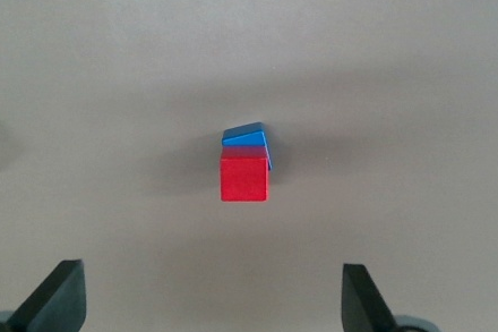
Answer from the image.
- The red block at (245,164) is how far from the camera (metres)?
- 0.46 m
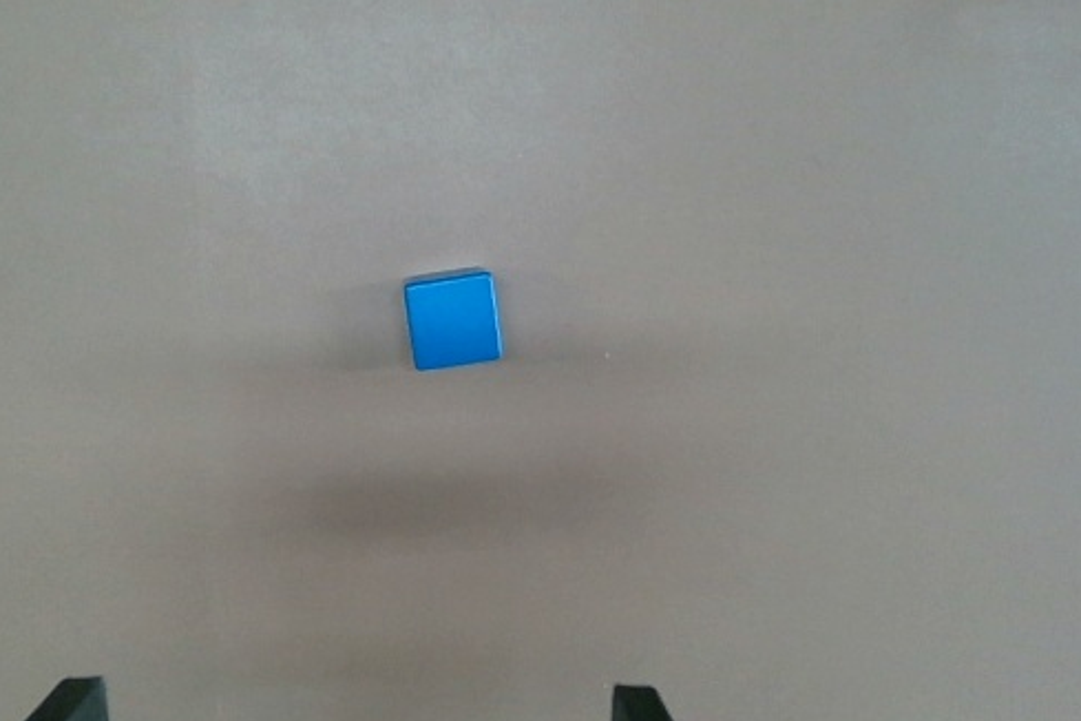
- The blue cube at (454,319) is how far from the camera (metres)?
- 0.48 m
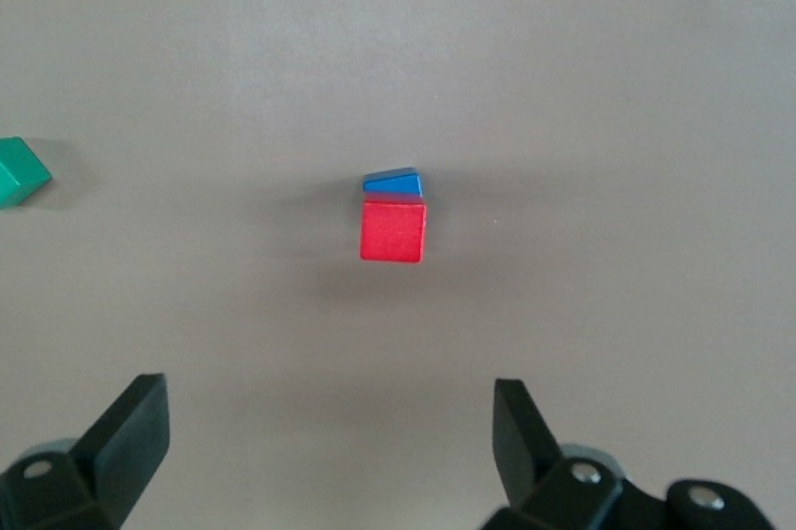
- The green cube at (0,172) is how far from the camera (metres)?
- 0.48 m
